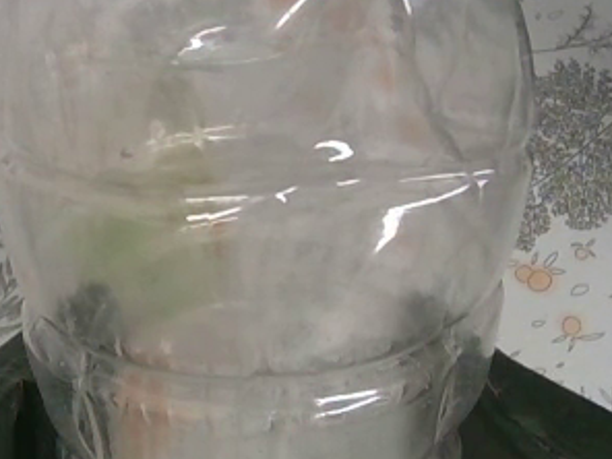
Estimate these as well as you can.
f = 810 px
Need depth of the held bottle at (251, 226) from the camera. Reply in plain English.
Answer: That's 7.7 cm.
Need depth of the point at (551, 302) from the camera. Reply in plain English.
Answer: That's 37.6 cm.
Need depth of the point at (561, 398) from the camera. Reply in plain English.
Answer: That's 9.5 cm.
Need depth of the point at (586, 100) from the camera. Reply in plain English.
Answer: That's 42.0 cm.
Need depth of the point at (187, 143) from the camera. Reply in plain English.
Answer: That's 7.8 cm.
Need depth of the point at (522, 455) from the camera. Reply in plain English.
Answer: That's 7.8 cm.
Looking at this photo, what's the depth of the point at (211, 377)? Reply in plain English.
Answer: The point at (211, 377) sits about 7.8 cm away.
